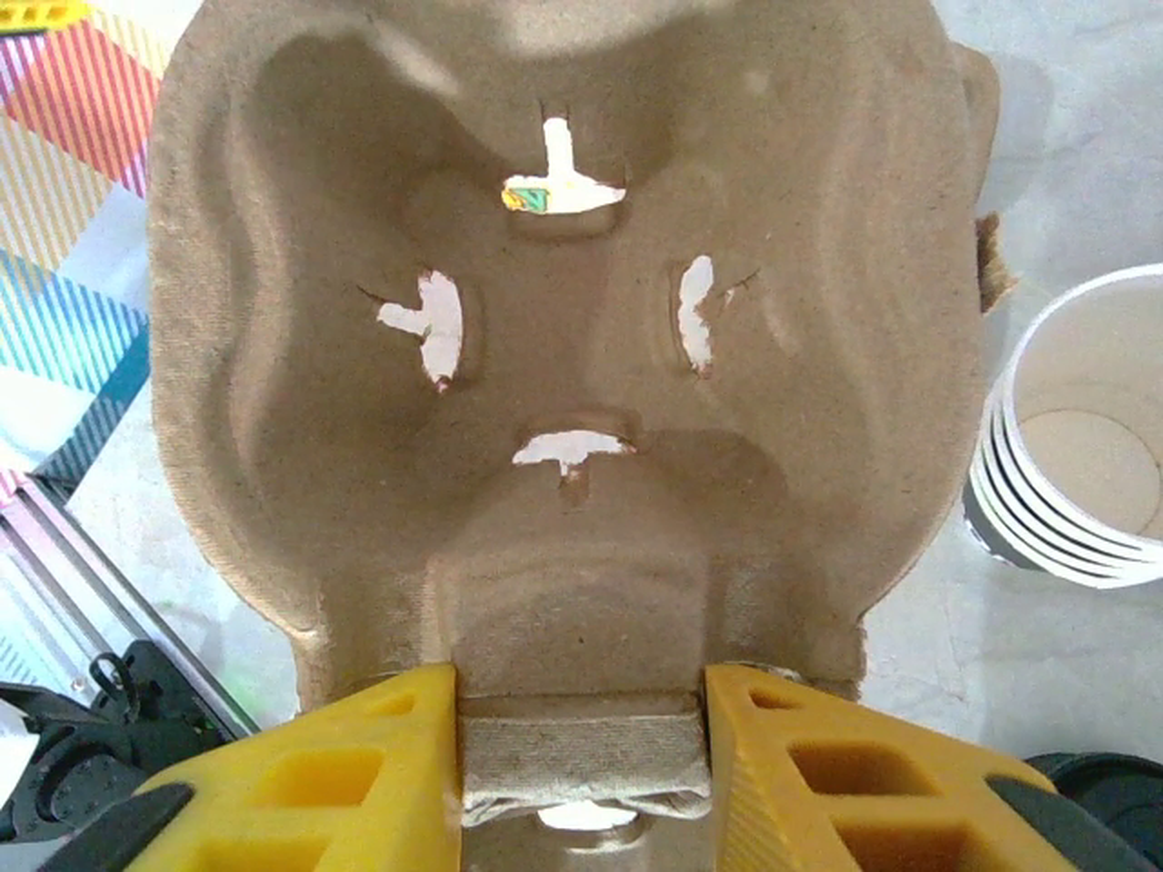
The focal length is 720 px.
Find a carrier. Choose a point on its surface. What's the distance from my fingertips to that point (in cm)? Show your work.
Where the fingertips would meet: pixel (584, 707), depth ~ 9.3 cm
Carrier: pixel (566, 327), depth ~ 12.9 cm
Ahead = object depth - fingertip depth = 12.9 - 9.3 = 3.6 cm
Right of the fingertips ~ -0.3 cm
Down from the fingertips ~ -5.5 cm
Distance = sqrt(ahead**2 + right**2 + down**2) = sqrt(3.6**2 + (-0.3)**2 + (-5.5)**2) = 6.6 cm
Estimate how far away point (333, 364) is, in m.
0.102
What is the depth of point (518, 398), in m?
0.128
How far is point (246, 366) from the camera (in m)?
0.092
